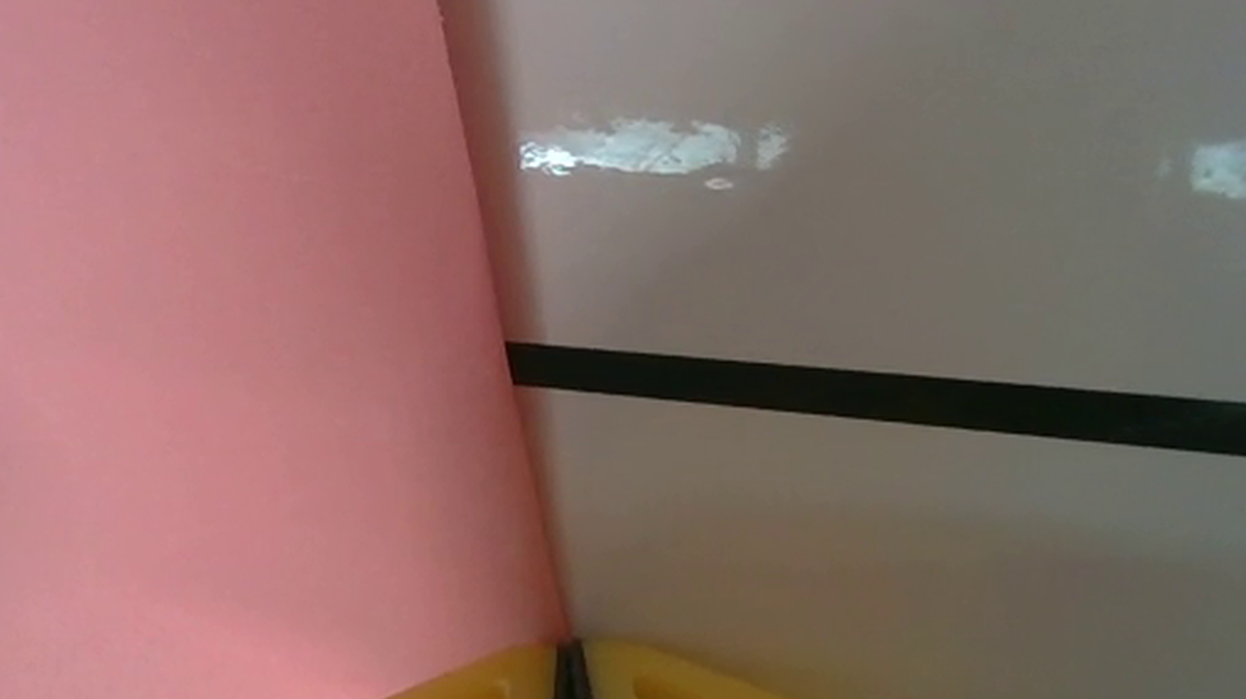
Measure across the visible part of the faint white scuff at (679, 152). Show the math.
Physical size: about 2.2 cm
Edge pixels: (523, 142), (780, 159)
Size in pixels = sqrt((780 - 523)^2 + (159 - 142)^2) = 258 px
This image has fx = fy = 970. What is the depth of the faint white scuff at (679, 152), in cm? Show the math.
Distance = focal length * physical size / size in pixels = 970 * 2.2 / 258 = 8.3 cm
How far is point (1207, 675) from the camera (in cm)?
7.3
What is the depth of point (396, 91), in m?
0.086
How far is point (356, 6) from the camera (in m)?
0.085
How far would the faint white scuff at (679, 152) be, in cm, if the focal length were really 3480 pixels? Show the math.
Distance = focal length * physical size / size in pixels = 3480 * 2.2 / 258 = 29.7 cm
